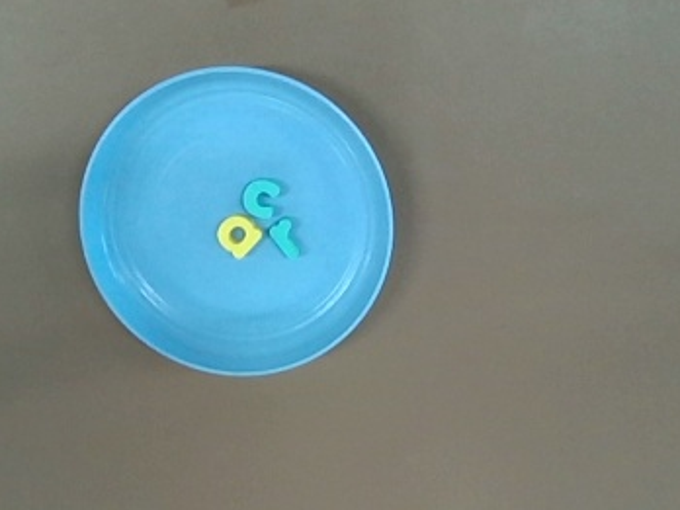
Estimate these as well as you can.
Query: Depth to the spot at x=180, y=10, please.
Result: 46.5 cm
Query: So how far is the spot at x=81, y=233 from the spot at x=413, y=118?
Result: 22.0 cm
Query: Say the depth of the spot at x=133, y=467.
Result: 55.0 cm
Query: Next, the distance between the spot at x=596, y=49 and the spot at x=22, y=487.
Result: 50.4 cm
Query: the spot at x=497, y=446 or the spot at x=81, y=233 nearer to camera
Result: the spot at x=81, y=233
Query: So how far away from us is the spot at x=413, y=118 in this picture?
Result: 48.4 cm
